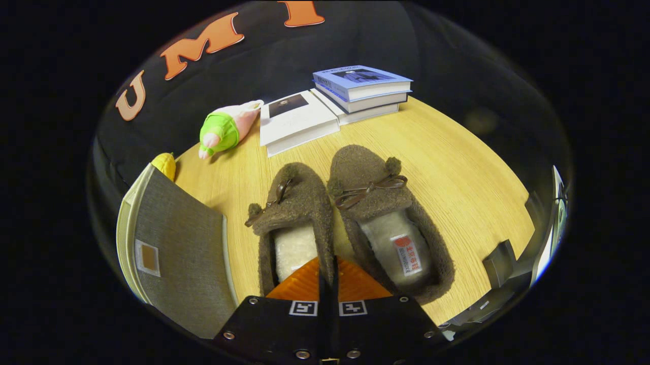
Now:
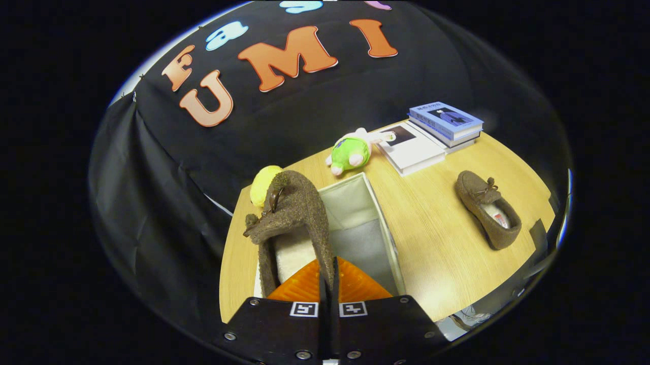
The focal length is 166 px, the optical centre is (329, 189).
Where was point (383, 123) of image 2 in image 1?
[290, 94]
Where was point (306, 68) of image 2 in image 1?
[209, 49]
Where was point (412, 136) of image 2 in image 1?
[304, 103]
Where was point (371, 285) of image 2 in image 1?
on the gripper
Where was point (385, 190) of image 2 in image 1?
[242, 177]
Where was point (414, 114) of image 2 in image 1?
[316, 78]
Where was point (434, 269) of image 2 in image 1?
hidden
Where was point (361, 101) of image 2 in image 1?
[264, 71]
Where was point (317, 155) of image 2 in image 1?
hidden
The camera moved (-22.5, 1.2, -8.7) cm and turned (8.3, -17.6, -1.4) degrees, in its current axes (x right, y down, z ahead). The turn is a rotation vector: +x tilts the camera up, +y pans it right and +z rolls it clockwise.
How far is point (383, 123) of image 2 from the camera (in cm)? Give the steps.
Same point in image 1: (290, 94)
Lens distortion: too large to triangulate
Depth by eye ≈ 72.5 cm
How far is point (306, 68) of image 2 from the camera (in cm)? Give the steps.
Same point in image 1: (209, 49)
Lens distortion: too large to triangulate
Depth by eye ≈ 50.4 cm
